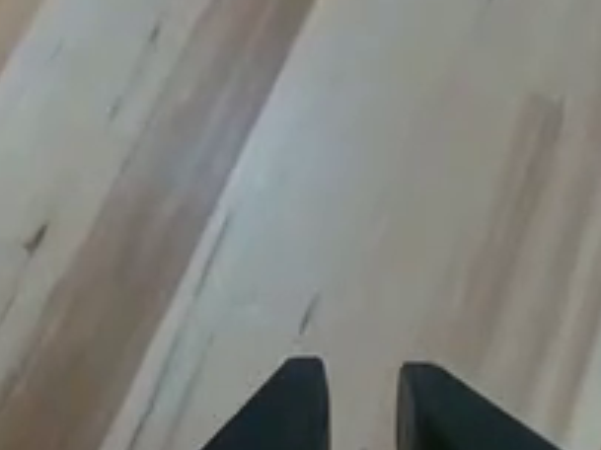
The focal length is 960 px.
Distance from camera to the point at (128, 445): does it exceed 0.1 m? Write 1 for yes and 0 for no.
1
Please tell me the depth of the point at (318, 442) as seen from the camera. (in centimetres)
approximately 8.3 cm
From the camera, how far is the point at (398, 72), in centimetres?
approximately 19.0 cm
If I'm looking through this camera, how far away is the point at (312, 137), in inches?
approximately 7.2 in
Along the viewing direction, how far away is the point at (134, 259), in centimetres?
approximately 16.7 cm
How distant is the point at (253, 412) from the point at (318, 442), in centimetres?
approximately 0.9 cm
